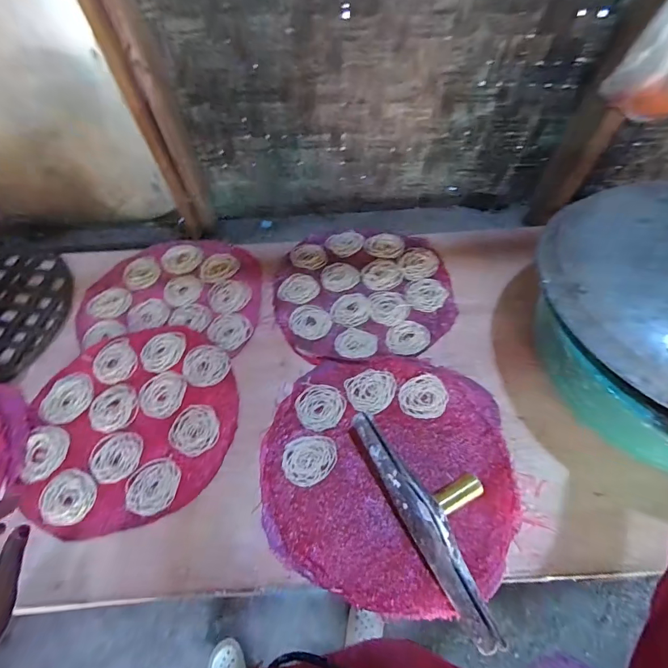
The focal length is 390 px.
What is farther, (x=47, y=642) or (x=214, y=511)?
(x=47, y=642)

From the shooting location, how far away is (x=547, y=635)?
3.953 ft

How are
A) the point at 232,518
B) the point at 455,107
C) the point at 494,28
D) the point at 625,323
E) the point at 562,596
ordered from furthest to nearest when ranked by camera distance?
the point at 562,596, the point at 455,107, the point at 494,28, the point at 232,518, the point at 625,323

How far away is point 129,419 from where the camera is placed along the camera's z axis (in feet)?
2.150

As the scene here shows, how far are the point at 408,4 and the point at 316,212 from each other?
47.6 centimetres

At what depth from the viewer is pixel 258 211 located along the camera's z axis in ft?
3.311

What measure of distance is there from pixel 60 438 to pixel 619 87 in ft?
3.613

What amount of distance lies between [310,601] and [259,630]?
7.21 inches

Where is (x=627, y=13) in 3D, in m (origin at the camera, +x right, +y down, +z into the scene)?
(0.508, -0.554, 0.668)

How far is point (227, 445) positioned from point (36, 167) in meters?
0.771

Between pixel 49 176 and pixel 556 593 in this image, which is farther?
pixel 556 593

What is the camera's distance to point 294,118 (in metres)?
0.827

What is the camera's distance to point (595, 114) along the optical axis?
789mm

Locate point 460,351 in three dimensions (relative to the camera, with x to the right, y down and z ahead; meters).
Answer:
(0.236, 0.032, 0.718)

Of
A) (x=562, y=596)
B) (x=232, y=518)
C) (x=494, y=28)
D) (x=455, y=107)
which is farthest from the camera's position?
(x=562, y=596)

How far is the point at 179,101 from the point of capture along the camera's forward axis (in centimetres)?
76.7

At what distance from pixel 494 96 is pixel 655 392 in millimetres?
672

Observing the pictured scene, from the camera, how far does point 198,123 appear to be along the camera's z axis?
82.2 cm

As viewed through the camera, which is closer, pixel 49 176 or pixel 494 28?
pixel 494 28

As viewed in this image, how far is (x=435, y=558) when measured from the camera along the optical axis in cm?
48.6

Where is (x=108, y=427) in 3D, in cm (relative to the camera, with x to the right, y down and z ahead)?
(-37.8, 15.6, 64.7)

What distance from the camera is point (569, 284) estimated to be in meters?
0.499

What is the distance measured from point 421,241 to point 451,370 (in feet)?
1.025
